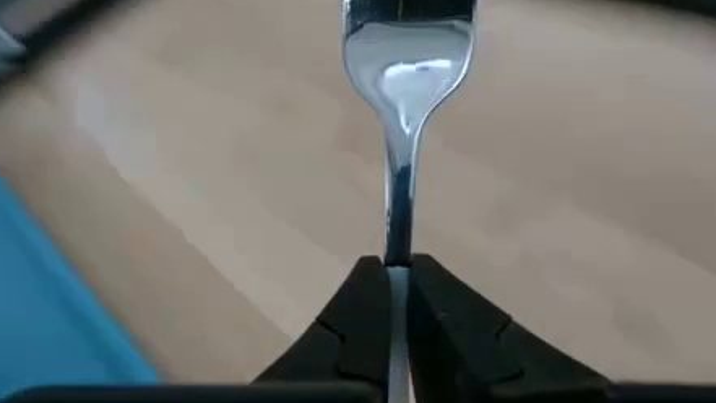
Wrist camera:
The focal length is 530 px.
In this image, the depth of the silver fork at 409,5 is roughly 10.1 centimetres.
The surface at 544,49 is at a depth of 34.6 centimetres.
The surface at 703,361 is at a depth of 21.1 centimetres.
